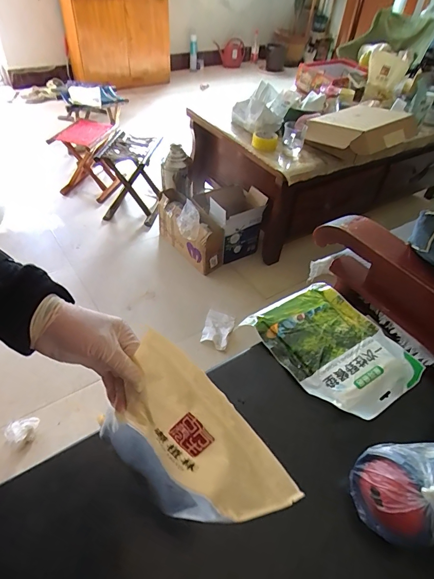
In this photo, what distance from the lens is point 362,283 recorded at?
1.04 metres

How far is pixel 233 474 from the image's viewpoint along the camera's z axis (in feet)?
1.19

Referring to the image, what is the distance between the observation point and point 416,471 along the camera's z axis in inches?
18.69

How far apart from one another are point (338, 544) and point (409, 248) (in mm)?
669

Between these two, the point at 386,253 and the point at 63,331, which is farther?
the point at 386,253

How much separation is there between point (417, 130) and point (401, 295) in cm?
122.3

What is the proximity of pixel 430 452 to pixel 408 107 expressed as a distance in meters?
1.61

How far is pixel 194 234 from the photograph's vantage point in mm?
1588

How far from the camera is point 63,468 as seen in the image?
58.0 cm

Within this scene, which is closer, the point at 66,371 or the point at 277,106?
the point at 66,371

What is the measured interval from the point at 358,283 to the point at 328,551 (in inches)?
26.79

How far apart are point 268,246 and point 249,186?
29.3 cm

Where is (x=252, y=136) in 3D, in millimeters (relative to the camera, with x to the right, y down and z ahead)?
(145, -632, 1530)

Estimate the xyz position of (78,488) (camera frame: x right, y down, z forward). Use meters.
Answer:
(-0.216, 0.310, 0.579)

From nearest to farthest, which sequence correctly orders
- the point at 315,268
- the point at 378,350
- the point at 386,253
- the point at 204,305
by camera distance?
the point at 378,350 < the point at 386,253 < the point at 315,268 < the point at 204,305

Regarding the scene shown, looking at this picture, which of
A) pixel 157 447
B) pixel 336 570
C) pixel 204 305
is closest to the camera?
pixel 157 447

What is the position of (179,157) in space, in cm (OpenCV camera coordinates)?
(-17.8, -62.0, 174.7)

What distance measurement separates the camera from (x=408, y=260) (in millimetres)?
922

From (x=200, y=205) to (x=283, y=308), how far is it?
0.95 m

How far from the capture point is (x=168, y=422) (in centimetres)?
38.2

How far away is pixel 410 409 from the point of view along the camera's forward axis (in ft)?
3.27

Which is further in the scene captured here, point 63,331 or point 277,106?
point 277,106

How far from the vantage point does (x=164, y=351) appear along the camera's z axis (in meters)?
0.36
